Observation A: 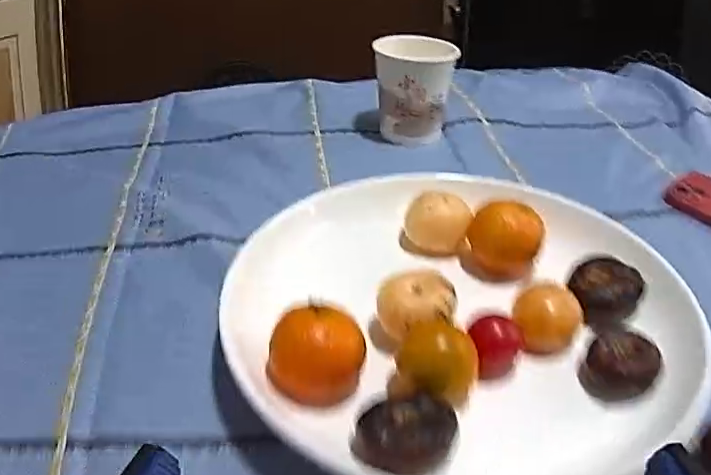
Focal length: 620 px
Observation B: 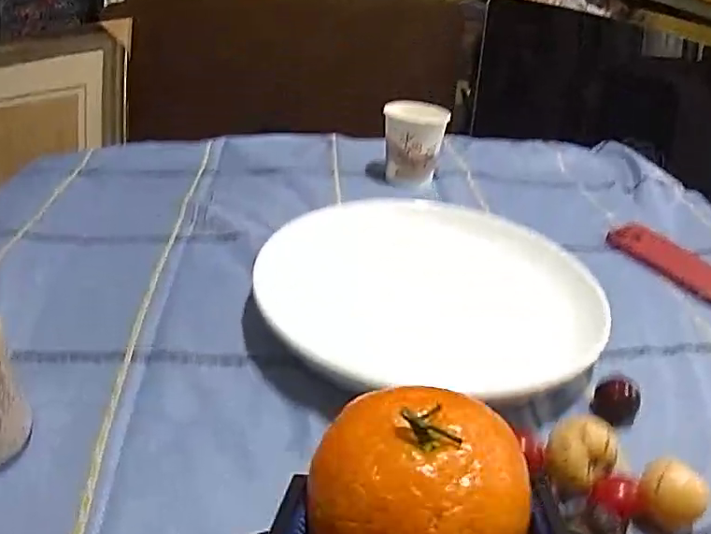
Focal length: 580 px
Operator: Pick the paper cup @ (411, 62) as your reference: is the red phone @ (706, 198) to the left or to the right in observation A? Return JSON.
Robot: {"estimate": "right"}
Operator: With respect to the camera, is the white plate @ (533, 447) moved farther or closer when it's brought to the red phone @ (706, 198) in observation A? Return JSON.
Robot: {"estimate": "farther"}
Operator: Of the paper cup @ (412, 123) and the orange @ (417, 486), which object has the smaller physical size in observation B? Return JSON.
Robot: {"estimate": "orange"}
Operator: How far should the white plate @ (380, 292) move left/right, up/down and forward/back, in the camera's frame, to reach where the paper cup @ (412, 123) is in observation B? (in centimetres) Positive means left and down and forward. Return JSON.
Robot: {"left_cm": -2.3, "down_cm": -19.2, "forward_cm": 13.3}
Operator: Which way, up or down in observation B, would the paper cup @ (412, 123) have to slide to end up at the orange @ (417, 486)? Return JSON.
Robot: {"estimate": "down"}
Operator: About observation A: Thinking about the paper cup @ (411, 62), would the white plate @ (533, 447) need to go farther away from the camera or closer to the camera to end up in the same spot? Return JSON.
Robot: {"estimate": "farther"}
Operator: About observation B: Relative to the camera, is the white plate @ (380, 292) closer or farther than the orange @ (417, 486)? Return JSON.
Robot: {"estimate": "farther"}
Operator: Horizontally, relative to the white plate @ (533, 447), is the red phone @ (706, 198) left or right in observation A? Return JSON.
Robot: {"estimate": "right"}
